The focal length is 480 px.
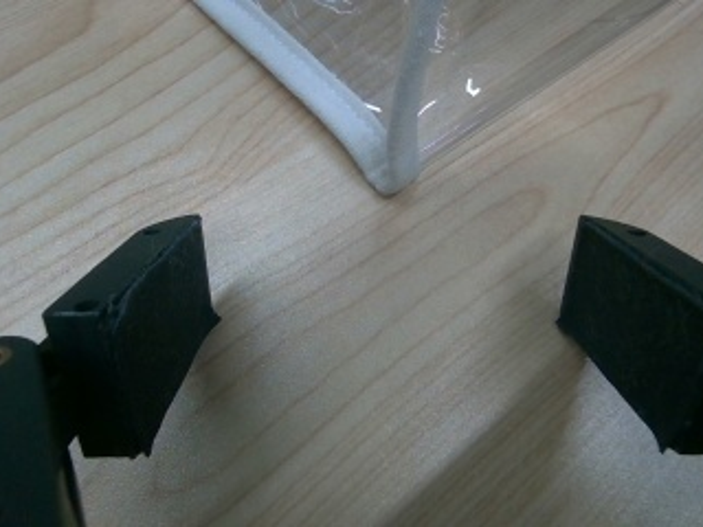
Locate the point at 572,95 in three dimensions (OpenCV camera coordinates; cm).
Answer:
(6.3, -4.8, 13.5)

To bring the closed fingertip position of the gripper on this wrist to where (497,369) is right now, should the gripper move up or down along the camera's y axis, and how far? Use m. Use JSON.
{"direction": "down", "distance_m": 0.028}

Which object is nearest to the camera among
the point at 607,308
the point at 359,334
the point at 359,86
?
the point at 607,308

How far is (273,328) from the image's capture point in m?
0.108

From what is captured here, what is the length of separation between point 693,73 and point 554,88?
0.143 feet

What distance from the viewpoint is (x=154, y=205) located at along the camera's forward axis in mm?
121

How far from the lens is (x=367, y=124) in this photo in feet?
0.415

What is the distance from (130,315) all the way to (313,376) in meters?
0.045

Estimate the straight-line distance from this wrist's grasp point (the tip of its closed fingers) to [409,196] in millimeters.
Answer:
21

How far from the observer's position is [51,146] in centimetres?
12.8

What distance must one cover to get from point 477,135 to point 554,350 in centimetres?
6.1

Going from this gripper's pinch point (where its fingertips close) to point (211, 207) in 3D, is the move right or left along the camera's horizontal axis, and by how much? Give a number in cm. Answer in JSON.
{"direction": "left", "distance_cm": 4.1}

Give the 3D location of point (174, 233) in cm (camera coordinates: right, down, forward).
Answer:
(-3.2, -0.5, 8.7)

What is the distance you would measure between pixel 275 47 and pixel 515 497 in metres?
0.130

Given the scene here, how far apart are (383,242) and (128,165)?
0.070 meters

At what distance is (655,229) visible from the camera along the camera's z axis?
11.9cm

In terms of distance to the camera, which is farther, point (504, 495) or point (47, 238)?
point (47, 238)

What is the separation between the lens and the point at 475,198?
4.80 inches

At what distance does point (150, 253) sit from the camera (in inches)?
3.16

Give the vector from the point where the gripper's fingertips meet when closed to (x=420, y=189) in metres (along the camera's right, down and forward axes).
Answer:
(0.012, -0.014, 0.015)

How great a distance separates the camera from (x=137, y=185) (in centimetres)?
12.3

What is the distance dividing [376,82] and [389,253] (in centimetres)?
5.3

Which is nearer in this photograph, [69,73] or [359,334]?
[359,334]

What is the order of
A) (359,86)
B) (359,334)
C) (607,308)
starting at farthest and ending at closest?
(359,86)
(359,334)
(607,308)

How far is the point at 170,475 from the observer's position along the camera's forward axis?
9.6 cm

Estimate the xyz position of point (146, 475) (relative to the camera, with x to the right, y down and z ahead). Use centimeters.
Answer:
(-4.1, 4.3, 9.6)

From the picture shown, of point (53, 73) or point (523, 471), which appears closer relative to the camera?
point (523, 471)
